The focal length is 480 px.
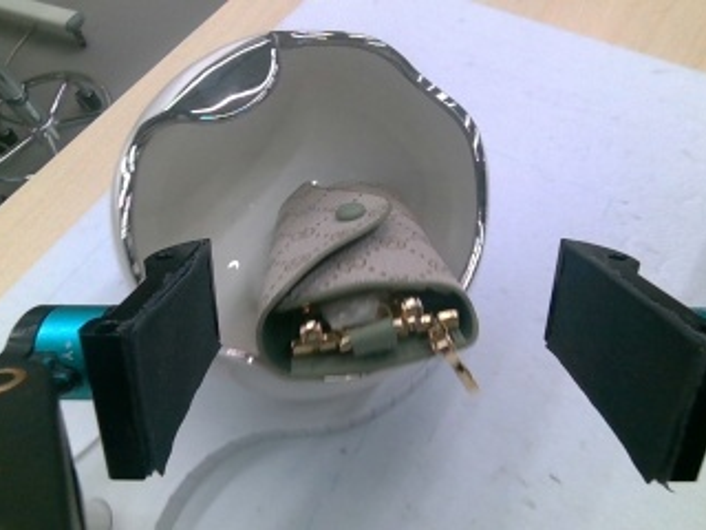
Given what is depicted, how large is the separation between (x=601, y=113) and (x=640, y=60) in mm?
56

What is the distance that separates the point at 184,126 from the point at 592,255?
12.5 cm

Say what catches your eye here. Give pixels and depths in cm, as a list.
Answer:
- small grey-beige key pouch [358, 274]: 13.4 cm

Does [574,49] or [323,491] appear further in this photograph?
[574,49]

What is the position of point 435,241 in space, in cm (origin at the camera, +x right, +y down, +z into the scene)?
(3.2, -0.9, 18.9)

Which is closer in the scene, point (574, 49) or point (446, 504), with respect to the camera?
point (446, 504)

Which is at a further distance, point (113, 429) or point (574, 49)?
point (574, 49)

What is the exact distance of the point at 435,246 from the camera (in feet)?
0.62

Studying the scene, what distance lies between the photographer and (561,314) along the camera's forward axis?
0.11 metres

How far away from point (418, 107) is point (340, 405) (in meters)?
0.13

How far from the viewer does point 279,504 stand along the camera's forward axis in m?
0.20

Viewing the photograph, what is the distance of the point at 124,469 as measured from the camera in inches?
2.89

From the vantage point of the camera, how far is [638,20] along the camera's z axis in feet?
1.10

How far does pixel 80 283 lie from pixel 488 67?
278 mm

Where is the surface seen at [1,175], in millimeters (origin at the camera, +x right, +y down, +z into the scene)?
(-804, -204, 1064)

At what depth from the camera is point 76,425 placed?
0.21 meters

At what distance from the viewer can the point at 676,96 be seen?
0.29m

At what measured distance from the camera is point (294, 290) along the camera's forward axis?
13.6cm
